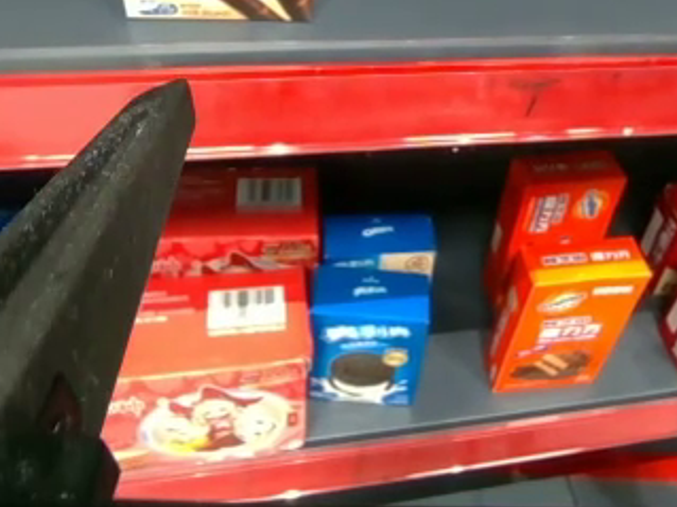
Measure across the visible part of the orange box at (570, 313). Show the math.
True size ≈ 11.6 cm
Edges: (498, 320), (634, 307)
Apparent size = √((634 − 498)² + (320 − 307)²) = 137 px
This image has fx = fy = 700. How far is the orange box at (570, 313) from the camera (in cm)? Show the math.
Distance = focal length × true size ÷ apparent size = 700 × 11.6 ÷ 137 = 59.3 cm
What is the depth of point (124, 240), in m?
0.10
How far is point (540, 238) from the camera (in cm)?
62.3
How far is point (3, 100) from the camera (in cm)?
26.8
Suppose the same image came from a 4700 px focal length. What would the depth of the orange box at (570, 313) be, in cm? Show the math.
Distance = focal length × true size ÷ apparent size = 4700 × 11.6 ÷ 137 = 398.0 cm
